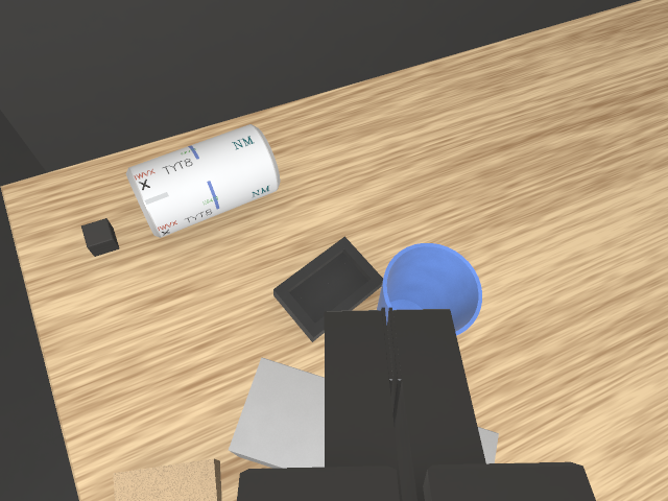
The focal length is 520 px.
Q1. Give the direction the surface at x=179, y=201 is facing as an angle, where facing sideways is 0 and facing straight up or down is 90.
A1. ~43°

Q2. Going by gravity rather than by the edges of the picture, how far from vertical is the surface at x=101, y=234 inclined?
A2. ~90°

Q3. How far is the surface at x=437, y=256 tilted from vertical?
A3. ~7°

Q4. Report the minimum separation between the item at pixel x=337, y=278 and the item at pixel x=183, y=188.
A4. ~74 millimetres

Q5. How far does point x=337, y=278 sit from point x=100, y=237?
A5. ~211 millimetres

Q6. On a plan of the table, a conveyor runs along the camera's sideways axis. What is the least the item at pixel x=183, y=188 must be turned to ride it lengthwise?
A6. ~28°

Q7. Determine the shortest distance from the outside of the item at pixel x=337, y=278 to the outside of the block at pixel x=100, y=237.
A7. ~146 millimetres

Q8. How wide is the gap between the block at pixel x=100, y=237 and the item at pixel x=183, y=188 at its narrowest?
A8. ~30 millimetres

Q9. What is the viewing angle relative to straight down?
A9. ~24°

